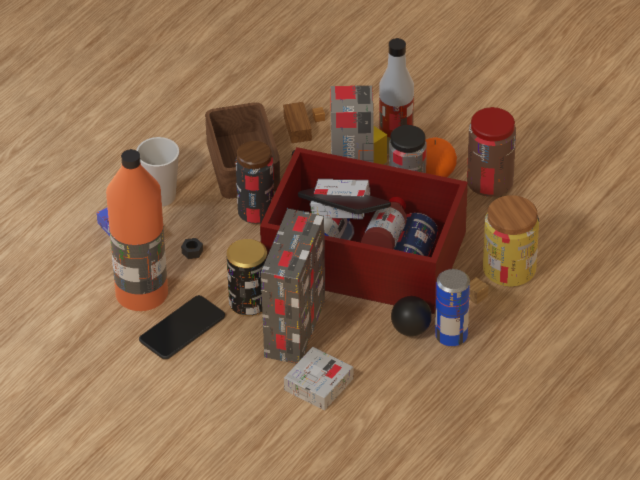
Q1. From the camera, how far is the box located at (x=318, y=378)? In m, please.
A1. 4.31 meters

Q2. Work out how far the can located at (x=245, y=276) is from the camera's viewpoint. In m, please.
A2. 4.38 meters

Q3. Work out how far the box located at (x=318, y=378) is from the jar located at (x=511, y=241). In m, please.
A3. 0.40 meters

